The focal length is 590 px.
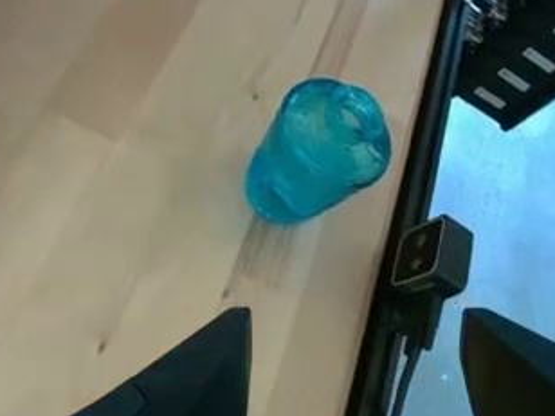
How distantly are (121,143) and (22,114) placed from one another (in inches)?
2.20

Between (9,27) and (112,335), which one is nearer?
(112,335)

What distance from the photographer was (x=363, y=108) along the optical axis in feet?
1.05

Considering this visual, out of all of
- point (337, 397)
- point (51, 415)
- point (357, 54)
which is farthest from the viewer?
point (357, 54)

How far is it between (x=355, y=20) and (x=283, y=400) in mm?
318

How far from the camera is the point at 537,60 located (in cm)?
70.3

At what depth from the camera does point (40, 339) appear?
293 mm

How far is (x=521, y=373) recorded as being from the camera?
0.08m

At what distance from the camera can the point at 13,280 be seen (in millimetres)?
299

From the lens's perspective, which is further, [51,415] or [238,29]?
[238,29]

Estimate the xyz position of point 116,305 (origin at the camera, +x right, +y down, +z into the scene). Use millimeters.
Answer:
(-86, 52, 315)

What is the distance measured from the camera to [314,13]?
1.554ft

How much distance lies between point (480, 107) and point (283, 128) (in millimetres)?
554

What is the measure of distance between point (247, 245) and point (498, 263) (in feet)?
4.47

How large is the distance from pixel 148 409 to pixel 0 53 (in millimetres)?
335

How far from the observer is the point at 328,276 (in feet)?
1.25

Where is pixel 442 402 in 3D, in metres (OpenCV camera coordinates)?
(0.381, 0.449, 1.313)

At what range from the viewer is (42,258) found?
0.31 metres

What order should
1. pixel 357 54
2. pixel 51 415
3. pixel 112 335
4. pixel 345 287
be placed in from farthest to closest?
1. pixel 357 54
2. pixel 345 287
3. pixel 112 335
4. pixel 51 415

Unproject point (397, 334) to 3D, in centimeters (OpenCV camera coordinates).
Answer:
(7.9, 8.3, 37.8)

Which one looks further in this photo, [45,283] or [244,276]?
[244,276]

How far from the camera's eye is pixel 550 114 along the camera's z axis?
6.313ft

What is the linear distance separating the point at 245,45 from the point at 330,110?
13.8cm
